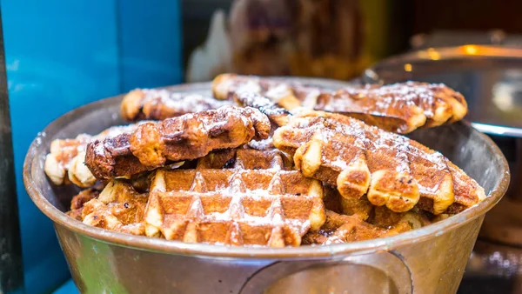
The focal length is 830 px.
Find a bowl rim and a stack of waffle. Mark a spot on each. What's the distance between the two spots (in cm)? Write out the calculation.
Bowl rim: pixel (229, 250), depth ≈ 53.9 cm
Stack of waffle: pixel (268, 165), depth ≈ 68.6 cm
Difference in the image plane ≈ 5.8 cm
Depth difference = 68.6 − 53.9 = 14.7 cm
Total distance = √(difference in the image plane² + depth difference²) = √(5.8² + 14.7²) = 15.8 cm
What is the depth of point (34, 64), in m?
0.772
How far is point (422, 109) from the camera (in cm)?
74.9
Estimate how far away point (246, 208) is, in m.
0.626
